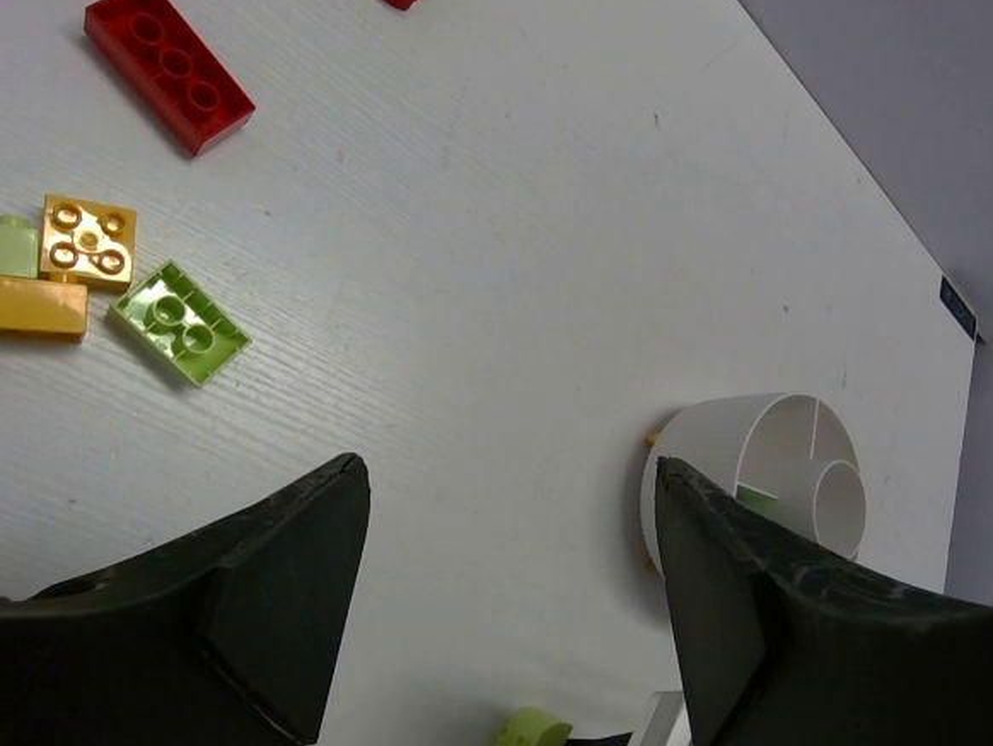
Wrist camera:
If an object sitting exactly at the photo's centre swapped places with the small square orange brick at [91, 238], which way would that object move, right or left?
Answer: left
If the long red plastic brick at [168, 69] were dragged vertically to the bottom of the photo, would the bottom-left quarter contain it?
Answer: yes
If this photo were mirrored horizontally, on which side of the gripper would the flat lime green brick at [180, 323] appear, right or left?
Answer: right
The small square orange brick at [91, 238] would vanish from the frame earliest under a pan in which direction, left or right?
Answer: right
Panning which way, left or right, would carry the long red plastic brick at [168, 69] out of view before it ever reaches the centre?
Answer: right
